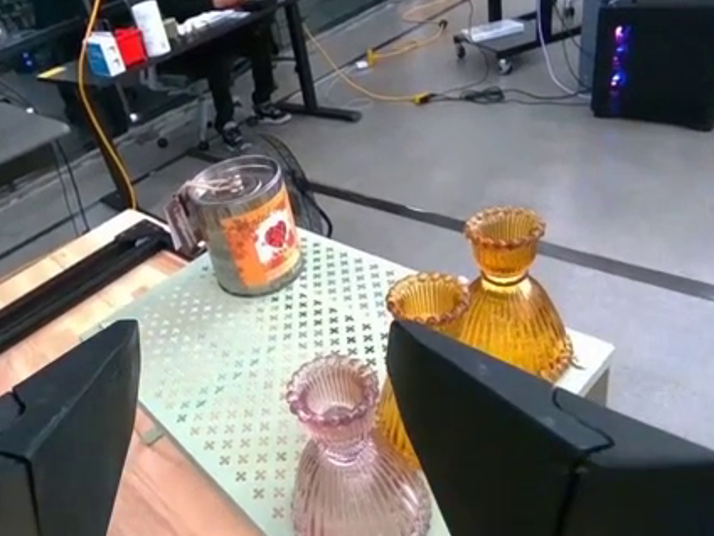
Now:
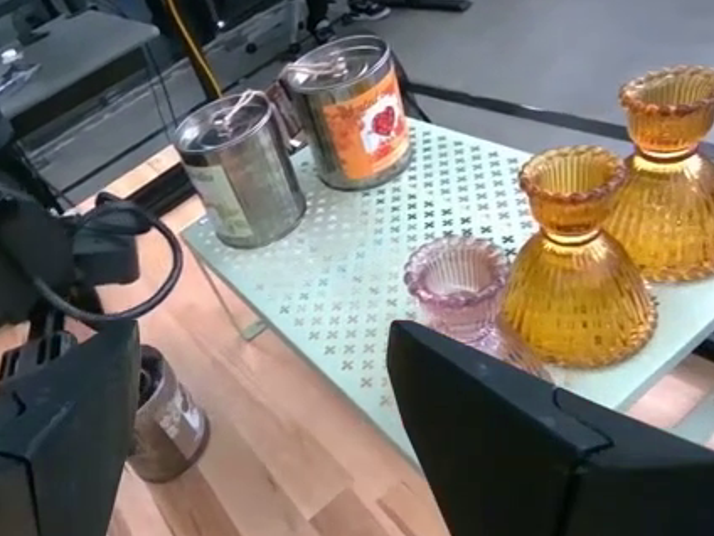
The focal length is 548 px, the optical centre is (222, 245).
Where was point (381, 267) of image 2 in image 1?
[273, 373]
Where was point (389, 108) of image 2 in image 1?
[281, 223]
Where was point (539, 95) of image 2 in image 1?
[422, 197]
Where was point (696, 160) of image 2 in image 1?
[526, 284]
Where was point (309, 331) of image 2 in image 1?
[204, 440]
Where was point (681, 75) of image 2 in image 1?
[508, 214]
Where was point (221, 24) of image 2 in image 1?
[133, 117]
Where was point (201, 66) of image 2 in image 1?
[112, 158]
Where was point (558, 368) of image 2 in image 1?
hidden
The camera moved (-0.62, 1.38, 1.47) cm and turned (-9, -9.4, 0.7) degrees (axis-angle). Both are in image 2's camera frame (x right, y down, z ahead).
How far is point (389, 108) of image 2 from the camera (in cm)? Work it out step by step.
Same point in image 1: (281, 223)
Lens distortion: small
Corrected for the turn = (281, 223) rotated by (9, 9.4, -0.7) degrees = (376, 132)
Disparity in y = 132 − 108 = 24 px
Pixels from centre = 132 − 245 = -113 px
Depth = (focal length × move down − pixels from centre × move ahead) / disparity = (548 × 1.38 − (-113) × 1.47) / 24 = (756.24 − (-166.11)) / 24 = 922.35 / 24 = 38.4 cm
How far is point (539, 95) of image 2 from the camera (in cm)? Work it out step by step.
Same point in image 1: (422, 197)
Lens distortion: small
Corrected for the turn = (422, 197) rotated by (9, 9.4, -0.7) degrees = (538, 97)
Disparity in y = 97 − 95 = 2 px, too small to triangulate
Estimated depth ≈ 202.3 cm
